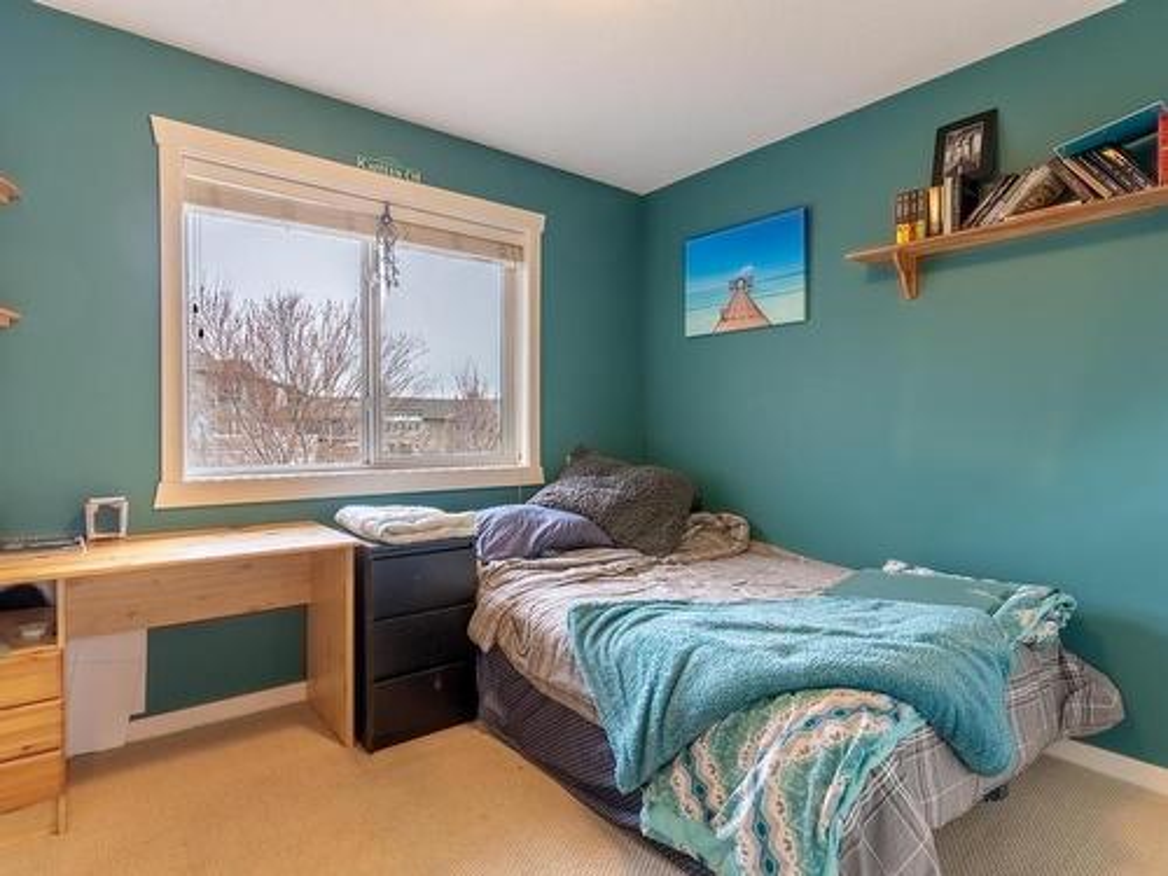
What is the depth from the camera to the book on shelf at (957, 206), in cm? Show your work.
Opposite edges: (955, 171), (955, 231)
Physical span parallel to the image plane ≈ 21.2 cm
Span in pixels = 231 − 171 = 60 px
Focal length ≈ 660 px
Depth = focal length × physical span / span in pixels = 660 × 21.2 / 60 = 233.2 cm
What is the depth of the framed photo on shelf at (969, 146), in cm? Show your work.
Opposite edges: (982, 111), (981, 181)
Physical span parallel to the image plane ≈ 25.7 cm
Span in pixels = √((982 − 981)² + (181 − 111)²) = 70 px
Depth = focal length × physical span / span in pixels = 660 × 25.7 / 70 = 242.3 cm
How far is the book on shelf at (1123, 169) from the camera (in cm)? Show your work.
Opposite edges: (1105, 147), (1146, 188)
Physical span parallel to the image plane ≈ 17.1 cm
Span in pixels = √((1146 − 1105)² + (188 − 147)²) = 58 px
Depth = focal length × physical span / span in pixels = 660 × 17.1 / 58 = 194.6 cm
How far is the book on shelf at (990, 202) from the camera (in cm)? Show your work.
Opposite edges: (1012, 172), (965, 227)
Physical span parallel to the image plane ≈ 25.0 cm
Span in pixels = √((1012 − 965)² + (227 − 172)²) = 72 px
Depth = focal length × physical span / span in pixels = 660 × 25.0 / 72 = 229.2 cm
